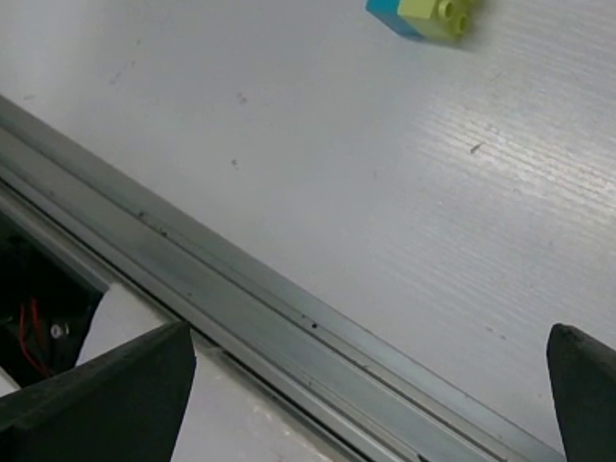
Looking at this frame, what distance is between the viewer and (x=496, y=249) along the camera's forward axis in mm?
285

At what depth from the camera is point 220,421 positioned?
372 mm

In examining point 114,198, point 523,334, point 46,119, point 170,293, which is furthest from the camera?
point 46,119

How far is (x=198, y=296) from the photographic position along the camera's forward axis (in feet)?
1.34

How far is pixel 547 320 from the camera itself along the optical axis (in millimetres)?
266

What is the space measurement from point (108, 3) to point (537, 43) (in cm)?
34.3

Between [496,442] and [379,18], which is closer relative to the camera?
[496,442]

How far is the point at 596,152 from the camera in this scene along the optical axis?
262 mm

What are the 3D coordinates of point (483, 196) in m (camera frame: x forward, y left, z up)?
(0.292, -0.085, 0.016)

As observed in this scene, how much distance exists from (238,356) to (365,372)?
0.09m

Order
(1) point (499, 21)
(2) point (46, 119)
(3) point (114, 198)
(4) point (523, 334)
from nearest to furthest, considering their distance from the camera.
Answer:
(4) point (523, 334)
(1) point (499, 21)
(3) point (114, 198)
(2) point (46, 119)

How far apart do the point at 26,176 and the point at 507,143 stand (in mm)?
421

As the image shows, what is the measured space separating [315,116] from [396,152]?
60 millimetres

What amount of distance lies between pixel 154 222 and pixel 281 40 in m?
0.15

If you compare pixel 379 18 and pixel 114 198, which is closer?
pixel 379 18

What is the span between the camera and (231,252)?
1.286ft

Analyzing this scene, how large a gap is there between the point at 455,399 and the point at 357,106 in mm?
165

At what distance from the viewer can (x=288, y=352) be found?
36.0cm

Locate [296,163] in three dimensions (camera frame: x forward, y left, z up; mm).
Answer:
(366, 5, 39)

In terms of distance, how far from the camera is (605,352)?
0.11 metres

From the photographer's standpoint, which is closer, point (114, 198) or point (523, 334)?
point (523, 334)

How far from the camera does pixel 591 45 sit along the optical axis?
268 millimetres

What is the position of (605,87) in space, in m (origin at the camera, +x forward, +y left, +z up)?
(0.262, -0.131, 0.064)
